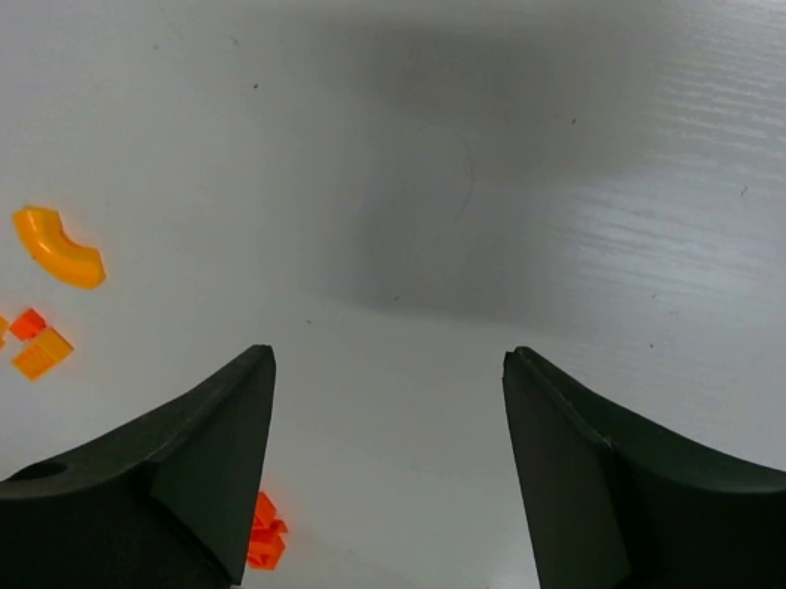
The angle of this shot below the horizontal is 52 degrees.
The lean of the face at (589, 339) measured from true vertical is 90 degrees.
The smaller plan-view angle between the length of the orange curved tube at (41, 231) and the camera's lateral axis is 46 degrees.
